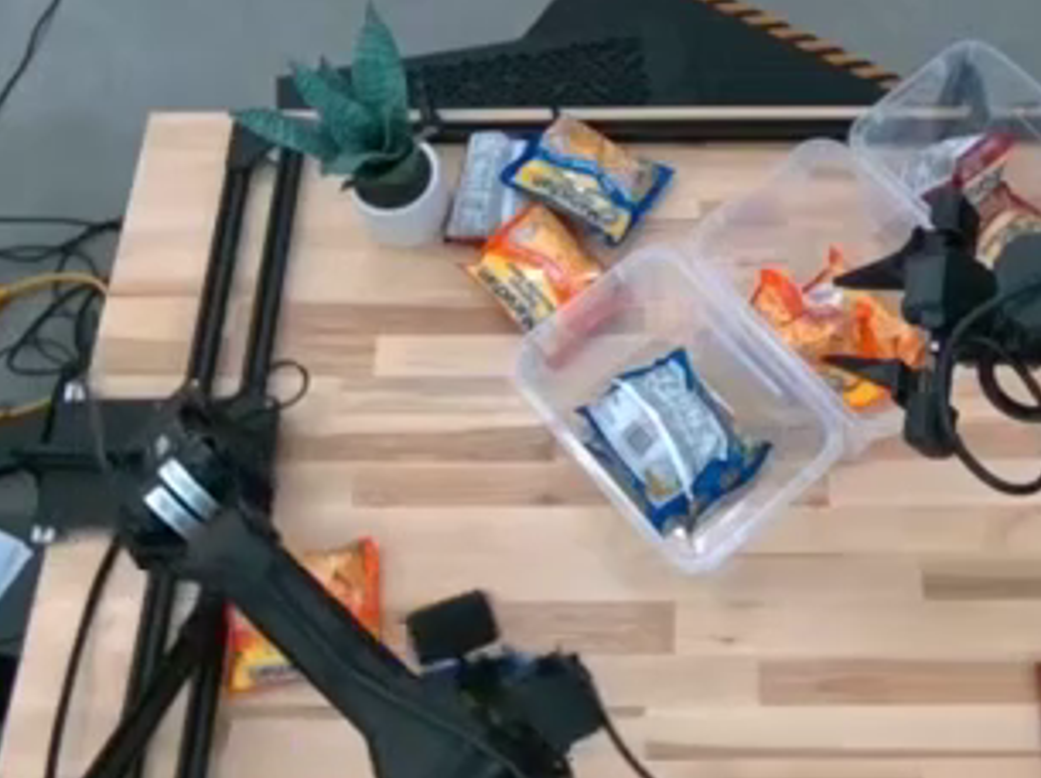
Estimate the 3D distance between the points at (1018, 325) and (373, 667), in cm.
43.9
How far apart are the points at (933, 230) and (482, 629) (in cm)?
41.9
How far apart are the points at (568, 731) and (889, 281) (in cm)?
38.6
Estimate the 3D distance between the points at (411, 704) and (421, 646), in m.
0.169
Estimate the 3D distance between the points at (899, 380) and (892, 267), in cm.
8.9
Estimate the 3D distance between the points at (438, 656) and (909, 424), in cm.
36.3
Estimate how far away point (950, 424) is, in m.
0.719
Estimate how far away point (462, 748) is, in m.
0.586
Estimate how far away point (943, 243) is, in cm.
74.8
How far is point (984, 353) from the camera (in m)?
0.717
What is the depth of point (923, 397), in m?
0.708
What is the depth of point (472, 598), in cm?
76.8
